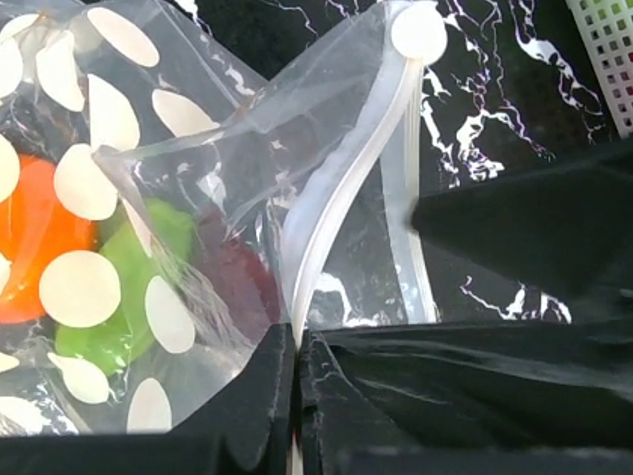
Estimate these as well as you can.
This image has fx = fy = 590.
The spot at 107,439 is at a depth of 0.034 m.
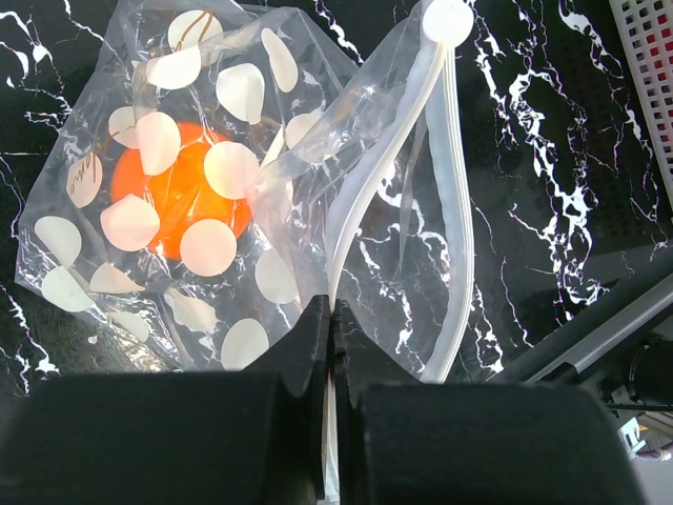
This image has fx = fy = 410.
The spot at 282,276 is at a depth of 0.249 m.
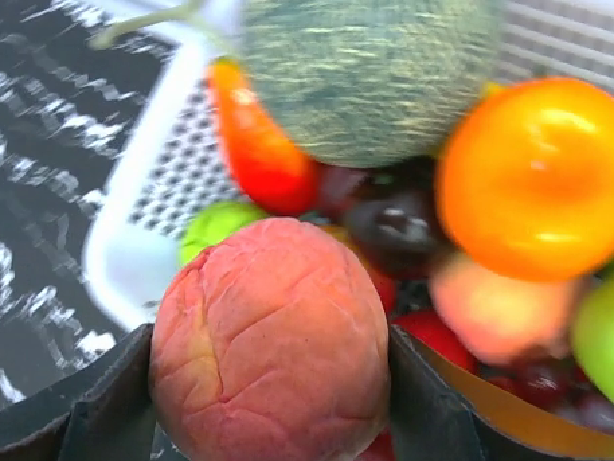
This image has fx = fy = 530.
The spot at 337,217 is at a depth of 0.319 m.
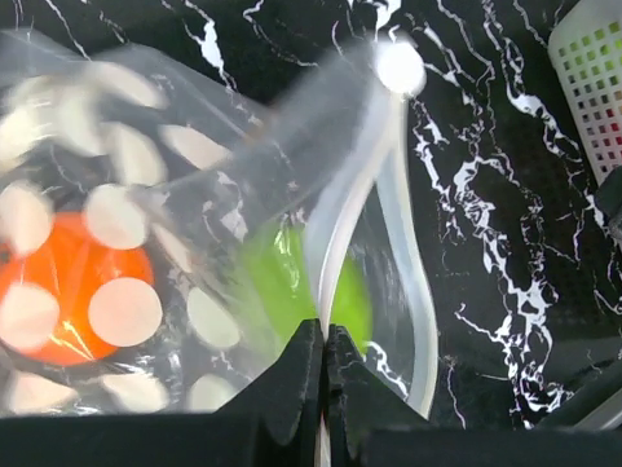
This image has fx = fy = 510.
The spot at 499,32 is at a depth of 0.382 m.
